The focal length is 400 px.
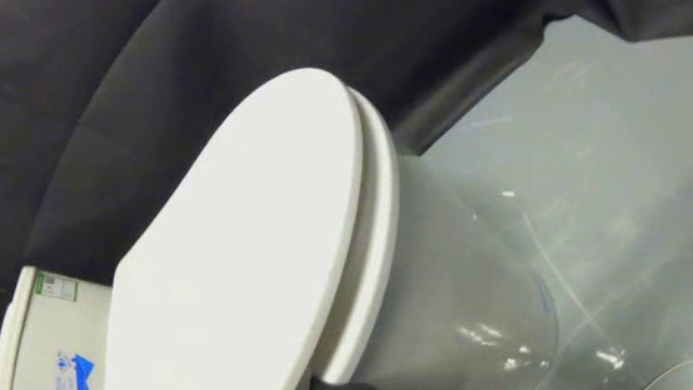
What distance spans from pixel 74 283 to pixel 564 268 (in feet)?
2.657

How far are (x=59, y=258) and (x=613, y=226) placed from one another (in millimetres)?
1146

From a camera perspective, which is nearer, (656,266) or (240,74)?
(656,266)

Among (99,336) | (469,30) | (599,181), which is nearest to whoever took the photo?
(99,336)

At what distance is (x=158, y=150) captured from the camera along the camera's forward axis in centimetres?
73.9

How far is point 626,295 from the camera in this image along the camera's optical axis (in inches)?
19.64

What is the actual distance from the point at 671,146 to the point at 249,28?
83.3 cm

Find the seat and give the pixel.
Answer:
(372, 245)

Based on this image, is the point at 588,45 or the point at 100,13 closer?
the point at 100,13

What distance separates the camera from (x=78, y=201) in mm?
708

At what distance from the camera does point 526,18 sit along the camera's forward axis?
0.915m

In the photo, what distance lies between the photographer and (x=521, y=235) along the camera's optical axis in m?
0.711

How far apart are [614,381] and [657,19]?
0.964 metres

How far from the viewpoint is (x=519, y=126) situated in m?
0.887

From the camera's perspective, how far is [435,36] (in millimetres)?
858

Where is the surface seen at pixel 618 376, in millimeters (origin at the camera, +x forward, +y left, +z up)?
(426, -396, -291)

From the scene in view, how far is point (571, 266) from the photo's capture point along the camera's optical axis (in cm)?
60.1

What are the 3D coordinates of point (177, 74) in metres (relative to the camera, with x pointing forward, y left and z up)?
(0.670, 0.312, 0.263)
